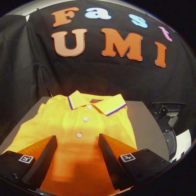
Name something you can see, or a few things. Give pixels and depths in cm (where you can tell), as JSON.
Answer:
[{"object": "grey table", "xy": [144, 119], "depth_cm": 24.5}, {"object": "yellow polo shirt", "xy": [76, 122]}]

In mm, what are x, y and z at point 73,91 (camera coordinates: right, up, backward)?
(-256, 84, -884)

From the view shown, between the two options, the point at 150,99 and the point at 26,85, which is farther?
the point at 150,99

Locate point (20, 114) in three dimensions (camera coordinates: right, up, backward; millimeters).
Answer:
(-665, -163, -531)

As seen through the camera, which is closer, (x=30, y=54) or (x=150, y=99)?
(x=30, y=54)

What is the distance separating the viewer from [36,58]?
60.5 centimetres

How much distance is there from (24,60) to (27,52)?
0.104 metres

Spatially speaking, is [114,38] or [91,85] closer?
[114,38]

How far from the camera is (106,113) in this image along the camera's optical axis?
0.223 meters

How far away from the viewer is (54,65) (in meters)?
0.720

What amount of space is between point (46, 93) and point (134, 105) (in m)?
0.825

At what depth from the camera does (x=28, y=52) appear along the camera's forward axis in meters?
0.497

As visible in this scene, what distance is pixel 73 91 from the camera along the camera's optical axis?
0.885m

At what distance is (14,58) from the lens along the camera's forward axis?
0.372m

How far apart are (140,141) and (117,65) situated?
69.3 cm

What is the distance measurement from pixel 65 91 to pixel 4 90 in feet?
2.071

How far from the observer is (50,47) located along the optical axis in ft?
1.955

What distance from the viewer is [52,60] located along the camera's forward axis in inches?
26.72
